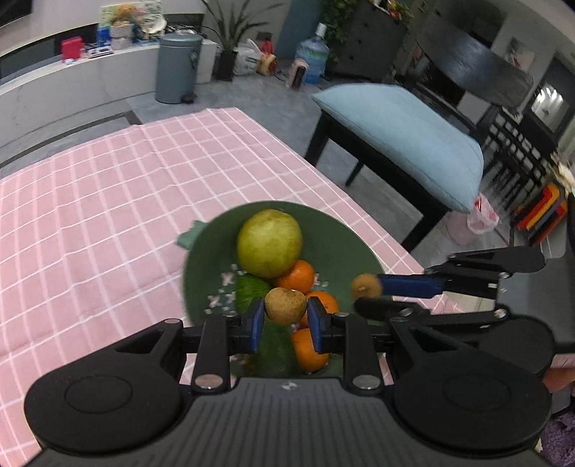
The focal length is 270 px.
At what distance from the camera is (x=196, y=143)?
1.436 feet

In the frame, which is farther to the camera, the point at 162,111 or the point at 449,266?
the point at 162,111

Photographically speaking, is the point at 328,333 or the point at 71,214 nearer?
the point at 328,333

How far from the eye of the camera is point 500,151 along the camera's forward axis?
1983 mm

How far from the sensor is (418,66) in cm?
69.2

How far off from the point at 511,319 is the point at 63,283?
40.0 centimetres

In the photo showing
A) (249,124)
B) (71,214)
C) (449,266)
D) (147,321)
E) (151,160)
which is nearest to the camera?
(449,266)

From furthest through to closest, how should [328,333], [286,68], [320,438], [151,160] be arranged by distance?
[286,68] > [151,160] > [328,333] > [320,438]

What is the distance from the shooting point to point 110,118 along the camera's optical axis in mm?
1073

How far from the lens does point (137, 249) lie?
0.926ft

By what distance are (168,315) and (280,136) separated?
50.60 inches

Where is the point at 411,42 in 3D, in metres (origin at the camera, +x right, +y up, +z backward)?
(1.621, 2.631, -2.554)

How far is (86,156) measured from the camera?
0.343 m

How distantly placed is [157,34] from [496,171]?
11.857 ft

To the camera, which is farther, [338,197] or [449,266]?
[338,197]

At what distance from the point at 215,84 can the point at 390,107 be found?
4.881 ft

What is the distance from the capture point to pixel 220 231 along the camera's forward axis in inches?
10.02

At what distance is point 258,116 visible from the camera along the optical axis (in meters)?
1.438

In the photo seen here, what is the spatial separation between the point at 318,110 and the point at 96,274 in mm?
1848

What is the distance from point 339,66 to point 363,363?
9.366ft

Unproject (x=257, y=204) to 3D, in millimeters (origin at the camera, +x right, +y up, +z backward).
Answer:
(-33, 37, -270)

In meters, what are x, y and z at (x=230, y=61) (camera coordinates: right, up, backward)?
(-0.422, 1.276, -1.563)

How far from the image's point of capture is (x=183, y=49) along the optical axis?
1.048m
